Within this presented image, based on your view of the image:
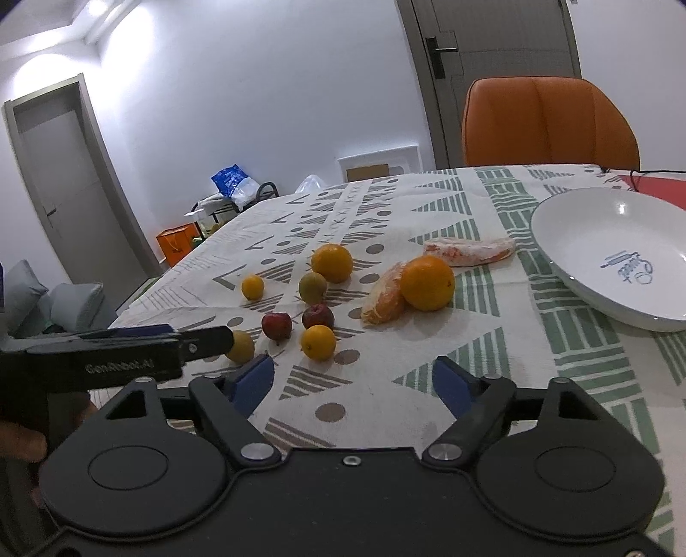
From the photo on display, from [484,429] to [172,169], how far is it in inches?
103.95

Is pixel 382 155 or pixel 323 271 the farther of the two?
pixel 382 155

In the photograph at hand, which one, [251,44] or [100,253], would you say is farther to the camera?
[100,253]

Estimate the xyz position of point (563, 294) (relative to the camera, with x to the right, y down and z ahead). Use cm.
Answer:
(16.3, 0.9, 20.9)

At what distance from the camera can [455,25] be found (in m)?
1.15

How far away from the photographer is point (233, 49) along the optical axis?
1463 millimetres

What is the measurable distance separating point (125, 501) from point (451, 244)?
28.1cm

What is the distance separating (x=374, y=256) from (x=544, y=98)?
68.7 cm

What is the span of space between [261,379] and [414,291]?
0.14 meters

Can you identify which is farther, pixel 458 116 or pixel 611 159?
pixel 458 116

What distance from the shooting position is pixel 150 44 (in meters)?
1.47

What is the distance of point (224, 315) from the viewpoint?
0.31 meters

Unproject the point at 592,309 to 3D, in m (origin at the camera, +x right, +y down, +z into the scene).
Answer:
(0.178, 0.020, 0.188)

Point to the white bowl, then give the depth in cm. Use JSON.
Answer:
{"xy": [557, 240], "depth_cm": 23.9}

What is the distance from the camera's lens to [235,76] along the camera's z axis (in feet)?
5.17

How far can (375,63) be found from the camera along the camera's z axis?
1392 mm

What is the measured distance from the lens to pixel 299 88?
5.133ft

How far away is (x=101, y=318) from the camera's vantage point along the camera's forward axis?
4.004 feet
